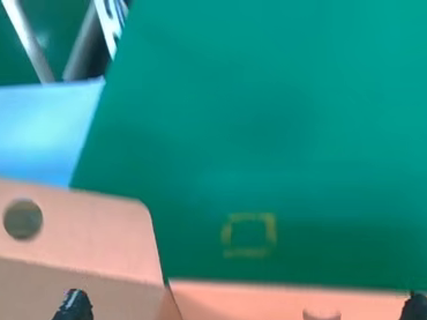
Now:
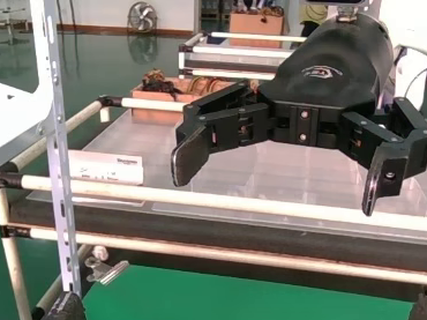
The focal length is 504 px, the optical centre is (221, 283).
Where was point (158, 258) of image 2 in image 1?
out of view
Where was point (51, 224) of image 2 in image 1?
out of view
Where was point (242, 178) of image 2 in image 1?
out of view
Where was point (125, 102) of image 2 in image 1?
out of view
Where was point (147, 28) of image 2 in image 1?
out of view
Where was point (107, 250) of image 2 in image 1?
out of view
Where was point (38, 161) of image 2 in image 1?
out of view
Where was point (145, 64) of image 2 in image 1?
out of view
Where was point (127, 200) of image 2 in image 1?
out of view
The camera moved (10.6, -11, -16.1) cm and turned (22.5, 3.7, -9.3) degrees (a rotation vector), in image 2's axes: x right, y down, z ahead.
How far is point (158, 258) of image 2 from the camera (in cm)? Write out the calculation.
Same point in image 1: out of view, so can't triangulate
Estimated depth: about 110.2 cm
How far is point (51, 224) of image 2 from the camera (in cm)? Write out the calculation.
Same point in image 1: out of view, so can't triangulate
Estimated depth: about 109.2 cm
